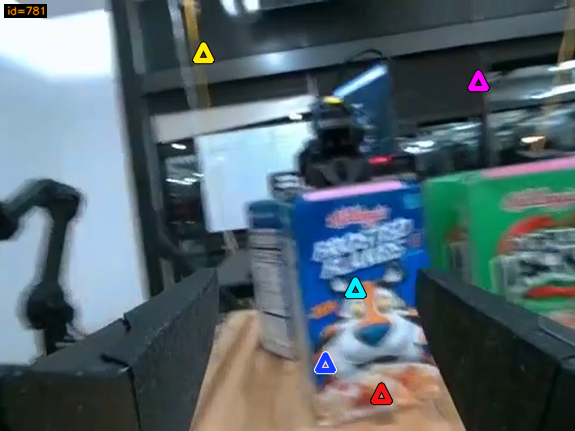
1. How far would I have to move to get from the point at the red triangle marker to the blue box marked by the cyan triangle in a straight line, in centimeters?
6
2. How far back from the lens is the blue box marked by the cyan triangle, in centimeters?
20
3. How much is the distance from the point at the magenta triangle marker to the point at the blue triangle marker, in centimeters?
368
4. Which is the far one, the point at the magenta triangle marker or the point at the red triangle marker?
point at the magenta triangle marker
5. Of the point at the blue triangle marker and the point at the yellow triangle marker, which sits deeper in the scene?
point at the yellow triangle marker
